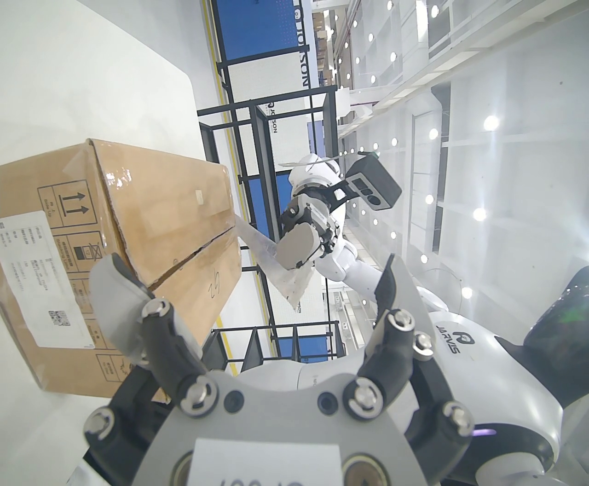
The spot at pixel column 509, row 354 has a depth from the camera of 0.36 metres.
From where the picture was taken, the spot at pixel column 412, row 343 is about 0.07 metres away.
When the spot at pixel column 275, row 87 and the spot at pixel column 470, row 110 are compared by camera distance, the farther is the spot at pixel column 470, row 110.
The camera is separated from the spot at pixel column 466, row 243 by 4.35 metres.
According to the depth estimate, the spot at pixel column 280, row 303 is 3.76 metres from the camera.
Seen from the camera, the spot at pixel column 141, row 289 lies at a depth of 0.08 metres.
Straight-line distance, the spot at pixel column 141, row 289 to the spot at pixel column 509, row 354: 0.56 metres.
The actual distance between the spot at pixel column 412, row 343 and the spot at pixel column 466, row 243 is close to 5.68 metres.
